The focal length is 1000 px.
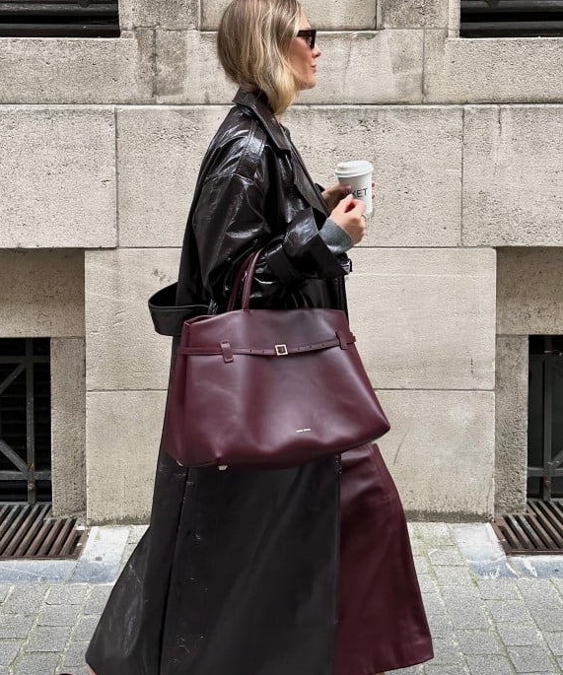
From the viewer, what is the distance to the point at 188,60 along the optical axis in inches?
186

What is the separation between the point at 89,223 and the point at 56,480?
1338mm

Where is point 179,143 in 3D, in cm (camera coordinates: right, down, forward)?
(-48, -91, 469)

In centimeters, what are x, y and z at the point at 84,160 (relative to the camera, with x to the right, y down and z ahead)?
(-93, -83, 469)

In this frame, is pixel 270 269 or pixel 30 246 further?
pixel 30 246

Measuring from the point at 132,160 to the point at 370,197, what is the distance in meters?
2.22

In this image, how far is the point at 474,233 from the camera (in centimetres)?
477

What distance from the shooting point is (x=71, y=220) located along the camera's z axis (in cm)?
472

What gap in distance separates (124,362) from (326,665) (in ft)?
7.58

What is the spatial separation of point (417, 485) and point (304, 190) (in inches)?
98.1

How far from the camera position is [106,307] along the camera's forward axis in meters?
4.77

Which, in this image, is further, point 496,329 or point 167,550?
point 496,329

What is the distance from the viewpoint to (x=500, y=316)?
5.07m

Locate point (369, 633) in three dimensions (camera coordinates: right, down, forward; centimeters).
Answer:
(26, 87, 294)

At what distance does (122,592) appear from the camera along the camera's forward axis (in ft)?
9.69

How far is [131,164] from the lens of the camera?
15.4ft

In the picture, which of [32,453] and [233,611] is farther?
[32,453]

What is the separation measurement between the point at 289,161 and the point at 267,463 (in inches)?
33.0

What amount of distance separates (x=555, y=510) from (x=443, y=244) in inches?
59.8

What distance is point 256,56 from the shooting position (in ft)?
9.01

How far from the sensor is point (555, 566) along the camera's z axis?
14.2 feet
